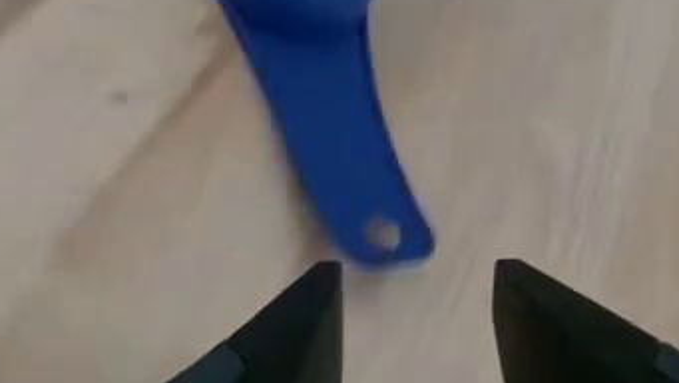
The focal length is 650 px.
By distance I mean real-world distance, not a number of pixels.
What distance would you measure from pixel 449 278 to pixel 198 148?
0.263ft

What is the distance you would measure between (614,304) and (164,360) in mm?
144

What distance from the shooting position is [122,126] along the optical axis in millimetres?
167

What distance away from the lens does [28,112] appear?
0.159 meters

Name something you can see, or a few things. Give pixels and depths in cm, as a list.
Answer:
- cup [311,154]: 17.8 cm

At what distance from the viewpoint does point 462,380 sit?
17.7 centimetres

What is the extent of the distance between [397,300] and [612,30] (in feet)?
0.550

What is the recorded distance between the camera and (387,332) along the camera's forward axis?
174 millimetres

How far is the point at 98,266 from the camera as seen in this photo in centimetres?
15.1

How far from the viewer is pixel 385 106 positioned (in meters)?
0.205

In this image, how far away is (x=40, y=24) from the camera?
0.556ft

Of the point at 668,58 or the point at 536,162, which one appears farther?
the point at 668,58

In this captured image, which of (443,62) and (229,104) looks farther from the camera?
(443,62)

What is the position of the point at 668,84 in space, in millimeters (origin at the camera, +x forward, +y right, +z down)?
(271, 141, -46)

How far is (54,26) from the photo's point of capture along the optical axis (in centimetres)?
17.1

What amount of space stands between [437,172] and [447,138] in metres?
0.014

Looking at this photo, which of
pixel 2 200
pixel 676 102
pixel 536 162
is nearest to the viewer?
pixel 2 200

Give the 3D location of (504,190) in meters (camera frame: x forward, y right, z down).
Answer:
(0.210, 0.054, 0.000)
